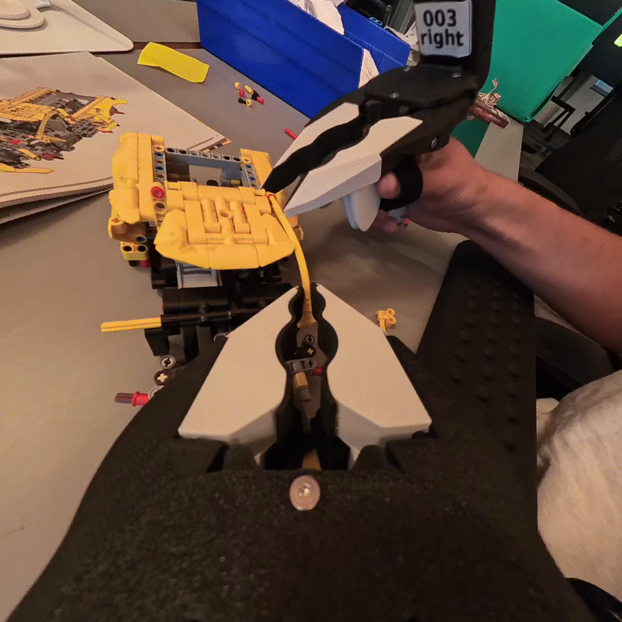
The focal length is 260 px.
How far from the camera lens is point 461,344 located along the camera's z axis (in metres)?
0.219

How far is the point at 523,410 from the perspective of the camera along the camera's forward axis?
0.198m

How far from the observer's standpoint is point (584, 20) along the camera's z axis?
0.773 metres

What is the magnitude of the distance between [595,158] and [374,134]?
1.192m

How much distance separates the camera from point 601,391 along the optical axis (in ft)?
0.655

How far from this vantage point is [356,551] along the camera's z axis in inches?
1.68

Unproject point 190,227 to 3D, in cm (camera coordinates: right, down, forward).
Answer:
(-6.1, -4.2, 13.2)

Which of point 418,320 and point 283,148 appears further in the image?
point 283,148

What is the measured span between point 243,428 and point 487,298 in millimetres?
284

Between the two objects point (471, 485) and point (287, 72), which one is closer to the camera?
point (471, 485)

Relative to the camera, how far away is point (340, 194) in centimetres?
16.0

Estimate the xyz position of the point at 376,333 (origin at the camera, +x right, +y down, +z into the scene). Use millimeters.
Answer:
(24, 8, 97)

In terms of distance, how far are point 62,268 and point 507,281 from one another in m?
0.402

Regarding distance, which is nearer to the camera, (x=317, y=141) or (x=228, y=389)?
(x=228, y=389)

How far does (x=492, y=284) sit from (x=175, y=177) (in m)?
0.319

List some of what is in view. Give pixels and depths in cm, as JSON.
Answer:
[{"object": "thin yellow hose", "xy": [300, 259], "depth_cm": 14.7}, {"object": "half-built yellow model", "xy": [205, 215], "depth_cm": 14.1}, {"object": "grey counter", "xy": [67, 303], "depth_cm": 15.8}]

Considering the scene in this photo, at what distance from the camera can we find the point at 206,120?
12.27 inches

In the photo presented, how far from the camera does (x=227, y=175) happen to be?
212 mm
